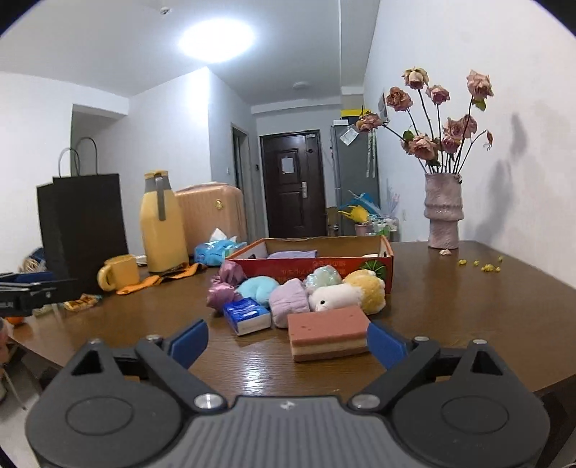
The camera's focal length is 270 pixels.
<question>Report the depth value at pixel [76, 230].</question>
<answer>1.7 feet.</answer>
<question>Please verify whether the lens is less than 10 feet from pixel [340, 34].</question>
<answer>Yes.</answer>
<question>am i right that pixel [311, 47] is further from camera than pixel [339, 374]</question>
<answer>Yes.</answer>
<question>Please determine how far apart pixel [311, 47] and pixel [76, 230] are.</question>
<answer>10.2 feet.</answer>
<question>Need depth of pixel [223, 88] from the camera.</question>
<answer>10.2 feet.</answer>
